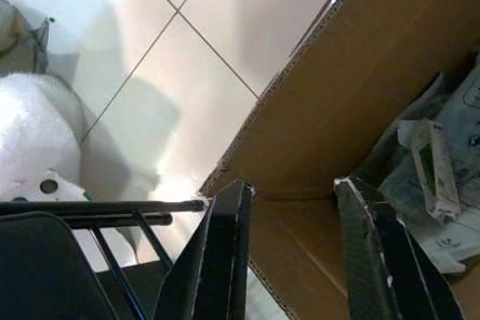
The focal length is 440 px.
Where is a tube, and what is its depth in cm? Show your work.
Pixel: (439, 172)
Edges: (416, 175), (451, 161)
Apparent span = √((451 - 416)² + (175 - 161)²) = 38 px
True span ≈ 3.6 cm
Depth = focal length · true span / apparent span = 440 · 3.6 / 38 = 41.7 cm
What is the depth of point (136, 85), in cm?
90.2
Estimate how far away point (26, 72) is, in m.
1.026
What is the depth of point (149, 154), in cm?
86.2
